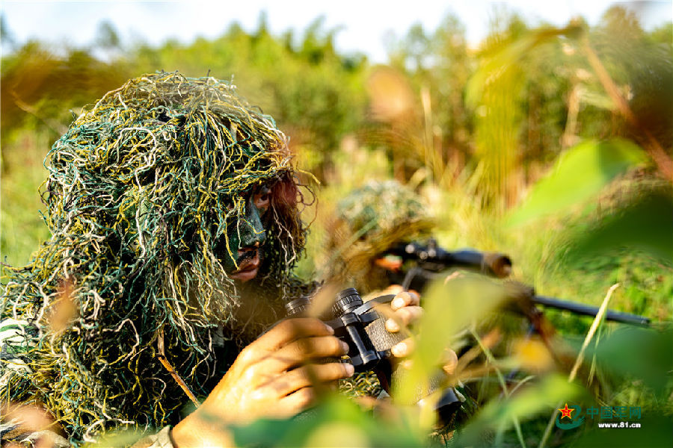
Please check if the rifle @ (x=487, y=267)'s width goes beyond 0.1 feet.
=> yes
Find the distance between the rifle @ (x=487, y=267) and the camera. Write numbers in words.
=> six feet
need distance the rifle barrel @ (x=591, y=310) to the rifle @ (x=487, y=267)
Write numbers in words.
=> one foot
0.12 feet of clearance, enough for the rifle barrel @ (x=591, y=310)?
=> yes
